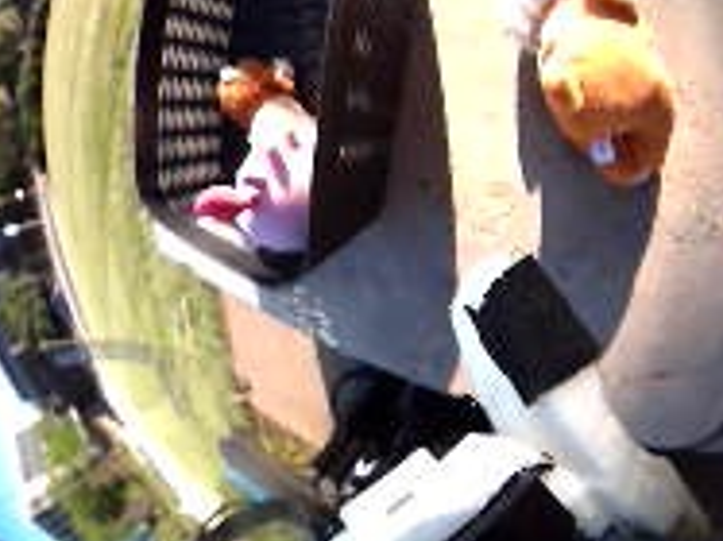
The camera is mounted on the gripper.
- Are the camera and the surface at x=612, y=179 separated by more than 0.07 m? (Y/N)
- Y
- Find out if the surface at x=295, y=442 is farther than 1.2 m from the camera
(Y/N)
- Y
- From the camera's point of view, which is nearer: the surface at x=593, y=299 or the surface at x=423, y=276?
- The surface at x=593, y=299, by the look of it.
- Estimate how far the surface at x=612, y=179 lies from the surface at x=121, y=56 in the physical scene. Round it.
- My estimate is 2.83 m.
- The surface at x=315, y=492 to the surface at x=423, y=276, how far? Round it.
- Just about 0.34 m.
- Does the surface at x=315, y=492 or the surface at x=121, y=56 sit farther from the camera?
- The surface at x=121, y=56 lies farther out.
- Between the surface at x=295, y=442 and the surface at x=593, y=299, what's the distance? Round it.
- About 2.15 m, straight-line.
